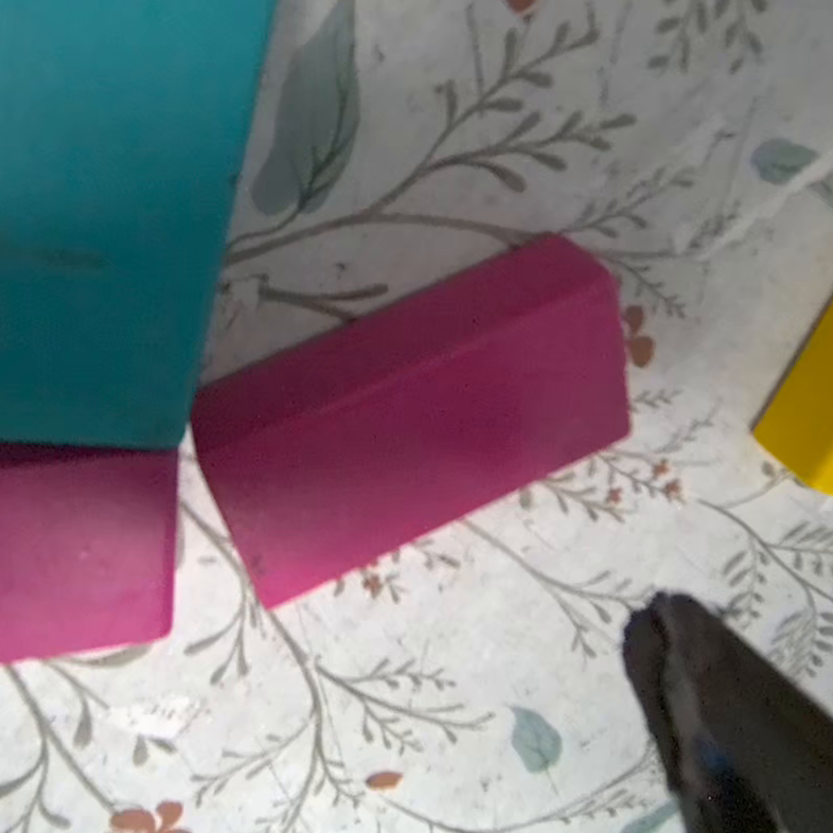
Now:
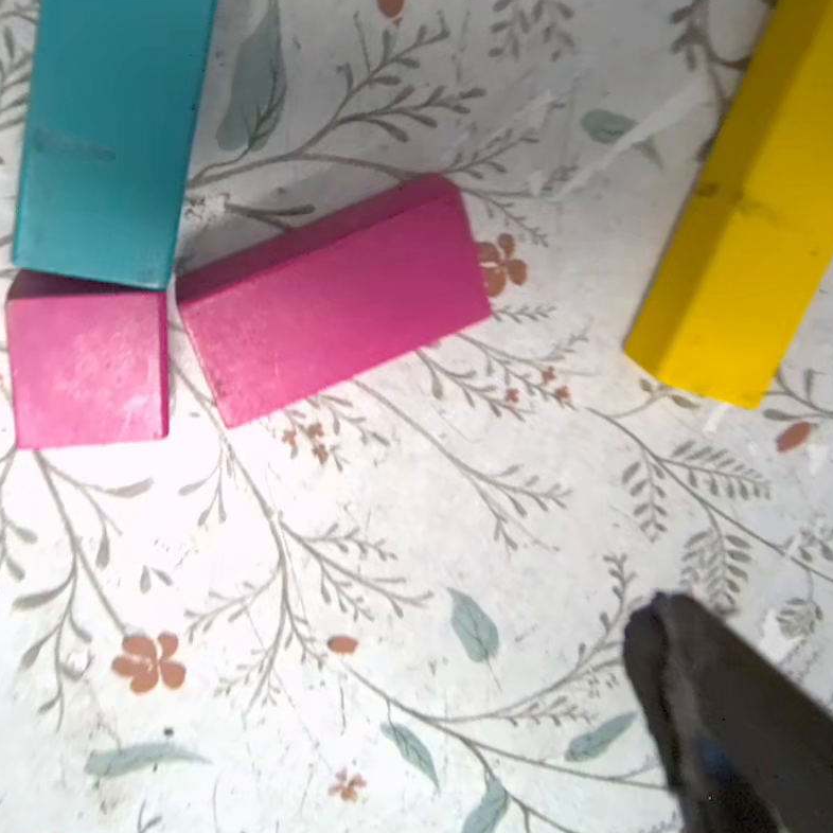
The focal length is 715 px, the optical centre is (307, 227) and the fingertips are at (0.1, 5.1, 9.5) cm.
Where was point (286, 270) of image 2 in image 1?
[357, 399]
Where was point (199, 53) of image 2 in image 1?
[247, 89]
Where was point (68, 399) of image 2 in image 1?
[35, 598]
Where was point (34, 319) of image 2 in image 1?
out of view
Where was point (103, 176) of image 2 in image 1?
[82, 293]
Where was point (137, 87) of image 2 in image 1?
[142, 148]
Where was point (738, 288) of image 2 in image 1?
out of view
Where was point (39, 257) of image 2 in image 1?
out of view
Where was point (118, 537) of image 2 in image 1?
[103, 711]
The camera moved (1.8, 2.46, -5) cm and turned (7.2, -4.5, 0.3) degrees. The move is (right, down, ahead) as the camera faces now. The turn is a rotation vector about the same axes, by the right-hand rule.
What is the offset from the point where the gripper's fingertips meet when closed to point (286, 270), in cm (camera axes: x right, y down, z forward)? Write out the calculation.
Match in image 1: (357, 399)
Lens distortion: small
Without the rotation = (357, 399) rotated by (-7.2, 4.5, -0.3) degrees = (418, 499)
Disparity in y = 499 - 270 = 229 px
Pixels from centre = 499 - 227 = 272 px
Depth = (focal length * move down - pixels from centre * move ahead) / disparity = (715 * 2.46 - 272 * (-5)) / 229 = (1758.9 - (-1360)) / 229 = 3118.9 / 229 = 13.6 cm
Right of the camera = (x - centre x) * depth / focal length = (286 - 307) * 13.6 / 715 = -0.4 cm
Down from the camera = (y - centre y) * depth / focal length = (270 - 227) * 13.6 / 715 = 0.8 cm
Offset = (right, down, depth) - fingertips = (-0.4, 0.8, 13.6) - (0.1, 5.1, 9.5) = (-0.5, -4.3, 4.1) cm
Would closing now pinch that exact spot? no
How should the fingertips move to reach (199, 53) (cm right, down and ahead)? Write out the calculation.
Match in image 1: (247, 89)
Lens distortion: small
Without the rotation = (247, 89) rotated by (-7.2, 4.5, -0.3) degrees = (303, 181)
Disparity in y = 181 - 53 = 128 px
Pixels from centre = 181 - 227 = -46 px
Depth = (focal length * move down - pixels from centre * move ahead) / disparity = (715 * 2.46 - (-46) * (-5)) / 128 = (1758.9 - 230) / 128 = 1528.9 / 128 = 11.9 cm
Right of the camera ~ -1.8 cm
Down from the camera ~ -2.7 cm
Offset = (right, down, depth) - fingertips = (-1.8, -2.7, 11.9) - (0.1, 5.1, 9.5) = (-1.9, -7.8, 2.4) cm
Would closing now pinch that exact spot? no
